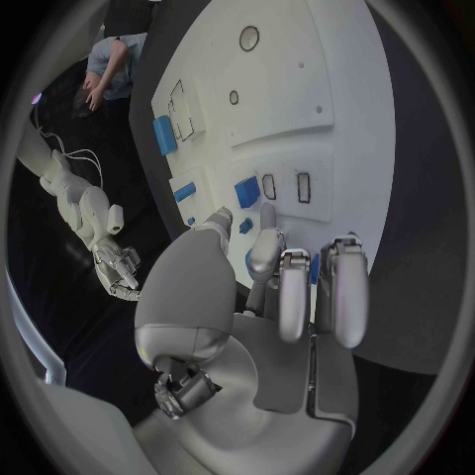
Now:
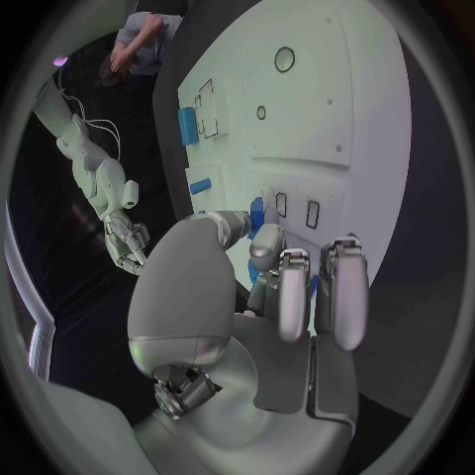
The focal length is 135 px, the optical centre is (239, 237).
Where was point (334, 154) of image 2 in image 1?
[316, 117]
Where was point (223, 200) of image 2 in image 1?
[209, 200]
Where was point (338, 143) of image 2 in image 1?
[318, 104]
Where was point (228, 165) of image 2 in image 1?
[209, 163]
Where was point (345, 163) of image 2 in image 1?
[329, 123]
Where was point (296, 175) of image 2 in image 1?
[279, 151]
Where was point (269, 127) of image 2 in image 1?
[244, 109]
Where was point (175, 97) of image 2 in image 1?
[150, 110]
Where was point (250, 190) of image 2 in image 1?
[235, 182]
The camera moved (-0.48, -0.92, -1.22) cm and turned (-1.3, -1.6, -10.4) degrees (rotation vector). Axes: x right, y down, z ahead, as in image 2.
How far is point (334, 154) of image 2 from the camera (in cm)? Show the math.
In image 1: (316, 117)
Lens distortion: too large to triangulate
Depth: about 8.6 cm
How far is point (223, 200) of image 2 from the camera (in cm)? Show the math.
In image 1: (209, 200)
Lens distortion: too large to triangulate
Depth: about 22.9 cm
